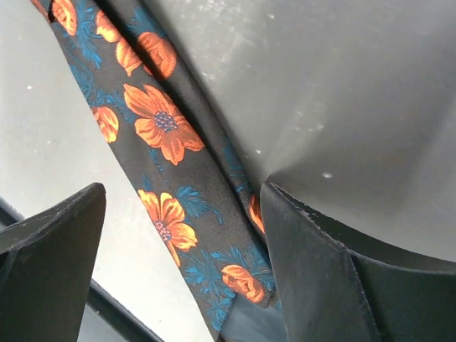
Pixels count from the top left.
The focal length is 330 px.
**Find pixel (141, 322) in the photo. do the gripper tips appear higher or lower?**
higher

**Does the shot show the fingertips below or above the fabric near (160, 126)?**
below

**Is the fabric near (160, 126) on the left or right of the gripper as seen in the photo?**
left

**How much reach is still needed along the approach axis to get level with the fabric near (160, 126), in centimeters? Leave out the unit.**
3

